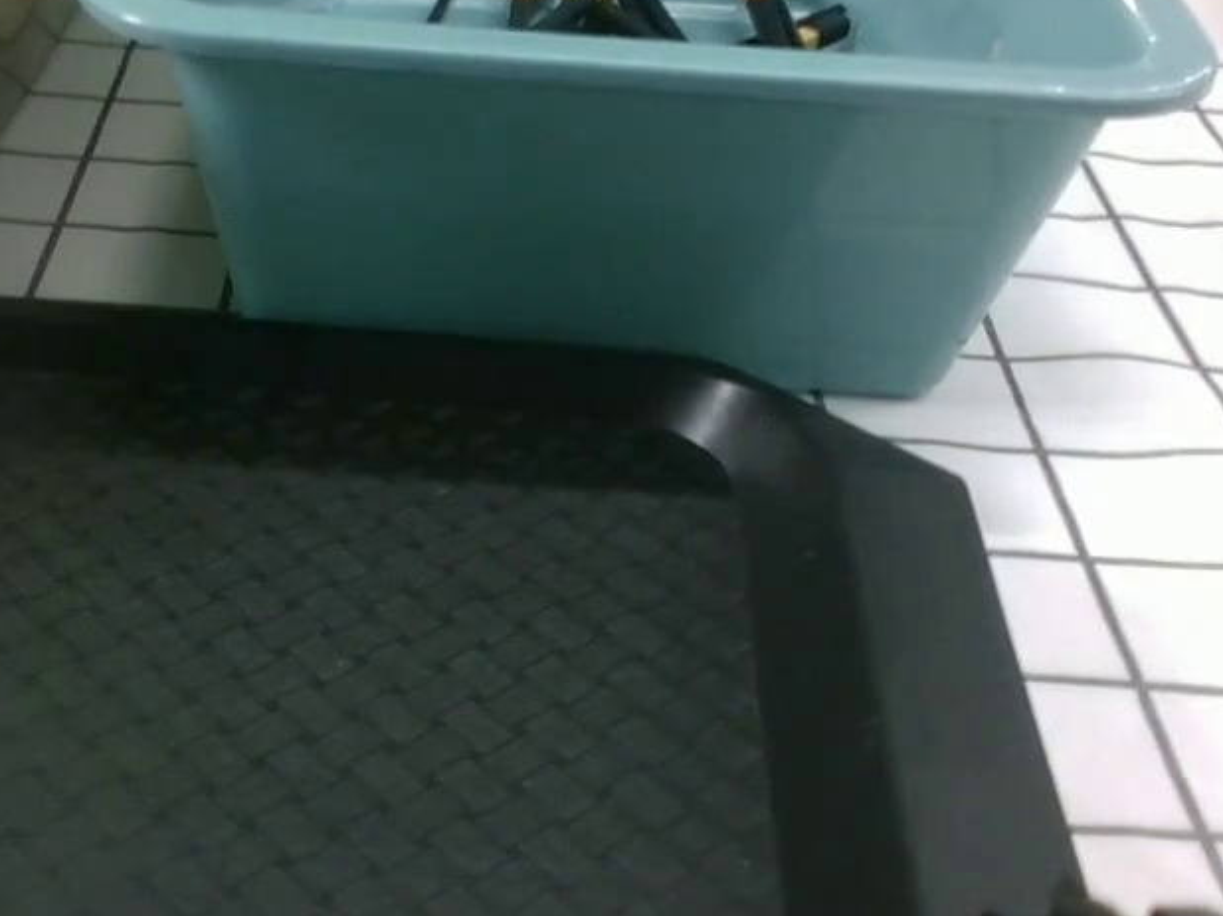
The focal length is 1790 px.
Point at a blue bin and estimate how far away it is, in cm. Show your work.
Pixel: (650, 224)
Opposite edges: (187, 113), (1154, 113)
Size in pixels = 1154 - 187 = 967 px
Actual size ≈ 18.8 cm
Depth = focal length * actual size / size in pixels = 1790 * 18.8 / 967 = 34.8 cm
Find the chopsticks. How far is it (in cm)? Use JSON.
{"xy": [630, 2], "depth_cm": 54.9}
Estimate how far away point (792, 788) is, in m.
0.30
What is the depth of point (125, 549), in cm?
35.6
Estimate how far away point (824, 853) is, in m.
0.29
